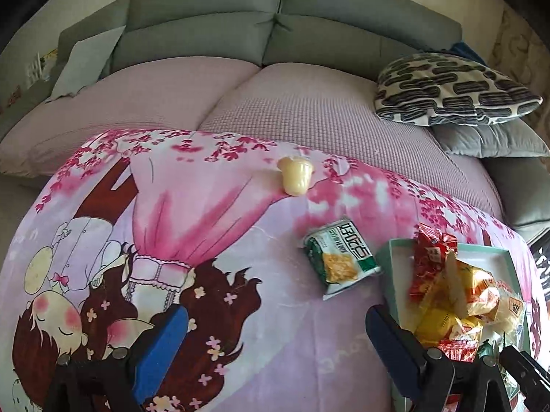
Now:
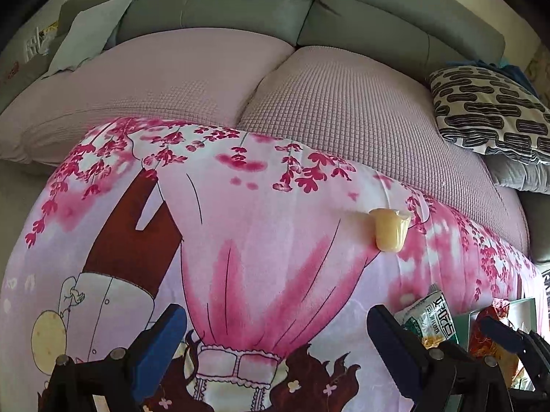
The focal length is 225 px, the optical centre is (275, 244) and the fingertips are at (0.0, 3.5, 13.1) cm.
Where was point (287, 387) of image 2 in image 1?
[194, 292]
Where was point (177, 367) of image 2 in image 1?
[118, 273]
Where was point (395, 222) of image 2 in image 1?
[293, 168]
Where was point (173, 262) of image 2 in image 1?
[129, 205]
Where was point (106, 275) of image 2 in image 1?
[87, 217]
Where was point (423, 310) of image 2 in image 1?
[324, 231]
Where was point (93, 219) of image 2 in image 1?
[85, 189]
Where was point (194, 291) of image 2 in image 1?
[138, 220]
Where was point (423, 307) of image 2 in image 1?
[325, 230]
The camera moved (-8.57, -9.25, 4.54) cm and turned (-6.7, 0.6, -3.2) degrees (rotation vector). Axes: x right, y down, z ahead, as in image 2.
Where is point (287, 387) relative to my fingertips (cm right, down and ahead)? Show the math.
In image 1: (194, 292)
Lens distortion: too large to triangulate
Depth ≈ 14.6 cm
Right of the camera ≈ 0.9 cm
Down from the camera ≈ 10.9 cm
From the fingertips = (right, down, depth) - fingertips = (0.9, 10.9, 14.6) - (0.0, 3.5, 13.1) = (0.9, 7.4, 1.5) cm
Between the fingers? no
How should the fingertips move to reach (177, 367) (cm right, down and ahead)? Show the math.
In image 1: (118, 273)
Lens distortion: too large to triangulate
Depth ≈ 13.6 cm
Right of the camera ≈ -7.2 cm
Down from the camera ≈ 9.1 cm
From the fingertips = (right, down, depth) - fingertips = (-7.2, 9.1, 13.6) - (0.0, 3.5, 13.1) = (-7.2, 5.6, 0.5) cm
Between the fingers? no
